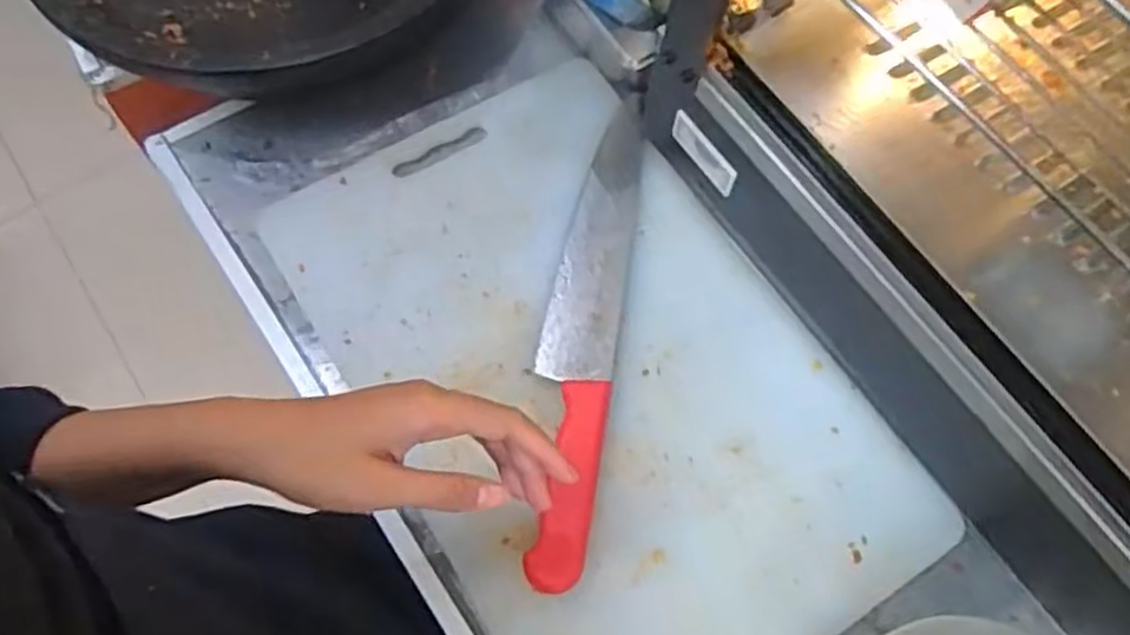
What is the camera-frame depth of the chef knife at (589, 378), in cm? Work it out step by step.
Edge pixels: (615, 113), (542, 593)
Real span across the line of sight ≈ 32.5 cm
Span in pixels = √((615 - 542)² + (593 - 113)²) = 486 px
Focal length ≈ 840 px
Depth = focal length · real span / span in pixels = 840 · 32.5 / 486 = 56.2 cm
